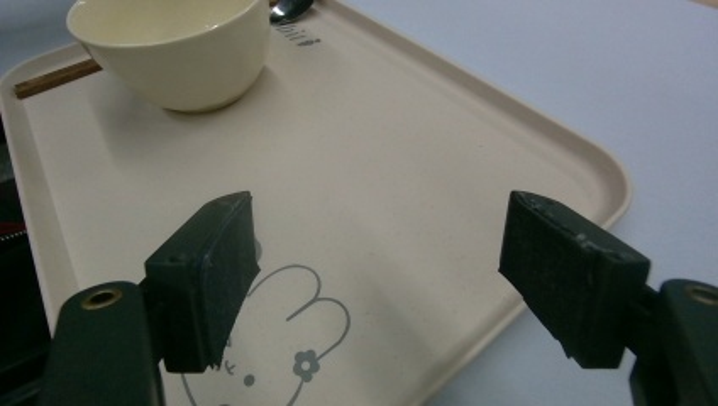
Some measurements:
**Let me know the depth of the point at (x=110, y=56). [metres] Leave out the unit.**
0.199

**is the point at (x=327, y=197) closer than 0.12 m to the camera
Write 1 for yes and 0 for no.**
0

**what is distance of the point at (x=420, y=66) to the camera
[metres] Leave out the unit.**
0.270

**how far away is the point at (x=375, y=235) from the camera in this shot
[metres] Leave out the unit.**
0.187

**Which one is closer up, the point at (x=476, y=296) or the point at (x=41, y=27)?**
point at (x=476, y=296)

